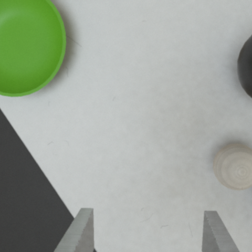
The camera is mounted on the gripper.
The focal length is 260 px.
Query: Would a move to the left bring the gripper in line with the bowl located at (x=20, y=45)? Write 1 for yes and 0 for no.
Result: 1
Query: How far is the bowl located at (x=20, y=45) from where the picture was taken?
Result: 0.256 meters
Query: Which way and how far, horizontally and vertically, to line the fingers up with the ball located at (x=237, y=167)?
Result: right: 0.070 meters / up: 0.009 meters
